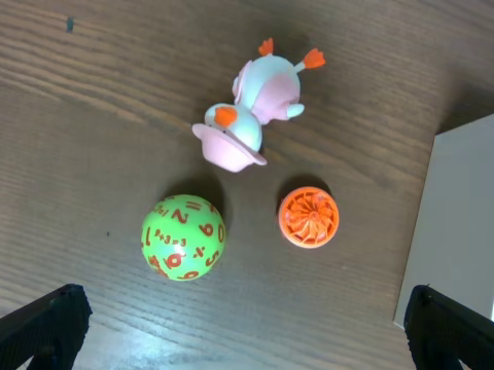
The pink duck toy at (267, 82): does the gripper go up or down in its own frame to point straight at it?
up

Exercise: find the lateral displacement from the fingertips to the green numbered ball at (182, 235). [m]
0.040 m to the left

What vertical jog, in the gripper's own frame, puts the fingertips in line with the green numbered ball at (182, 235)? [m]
0.061 m down

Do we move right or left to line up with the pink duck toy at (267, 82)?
right

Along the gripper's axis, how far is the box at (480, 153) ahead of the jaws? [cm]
~17.3 cm

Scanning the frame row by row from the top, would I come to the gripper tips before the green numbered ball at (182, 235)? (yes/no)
no

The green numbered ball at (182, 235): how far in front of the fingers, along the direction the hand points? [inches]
~4.8 in

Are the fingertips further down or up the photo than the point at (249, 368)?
up

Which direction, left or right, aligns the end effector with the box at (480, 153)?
right

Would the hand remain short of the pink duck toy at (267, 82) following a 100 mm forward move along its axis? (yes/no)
yes

